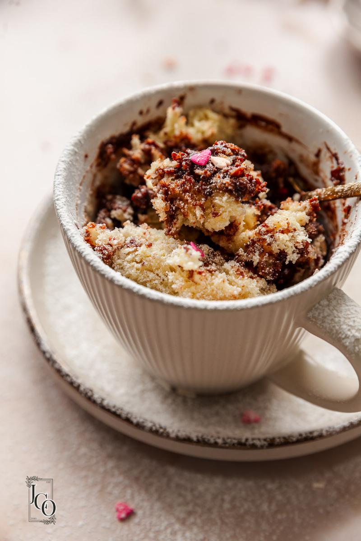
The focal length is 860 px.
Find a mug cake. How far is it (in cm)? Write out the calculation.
Pixel: (203, 211)
Edges: (101, 183), (328, 250)
Size in pixels = √((328 - 101)² + (250 - 183)²) = 237 px
Real size ≈ 7.2 cm
Distance from the camera = focal length × real size / size in pixels = 860 × 7.2 / 237 = 26.1 cm
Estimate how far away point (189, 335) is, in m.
0.243
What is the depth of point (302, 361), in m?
0.283
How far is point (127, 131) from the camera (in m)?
0.293
